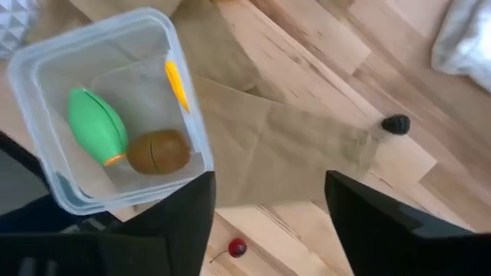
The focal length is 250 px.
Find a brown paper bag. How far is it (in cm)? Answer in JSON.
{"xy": [277, 146], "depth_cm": 29.3}
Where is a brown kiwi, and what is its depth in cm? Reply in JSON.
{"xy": [159, 150], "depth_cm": 25.4}
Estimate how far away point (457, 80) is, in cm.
27.2
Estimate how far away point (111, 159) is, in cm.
26.4
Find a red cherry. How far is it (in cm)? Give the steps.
Position in the image: (237, 247)
Opposite edges: (229, 255), (243, 241)
Apparent size = √((243 - 229)² + (255 - 241)²) = 20 px
Physical size ≈ 2.7 cm
Distance from the camera = focal length × physical size / apparent size = 250 × 2.7 / 20 = 33.8 cm
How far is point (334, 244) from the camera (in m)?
0.315
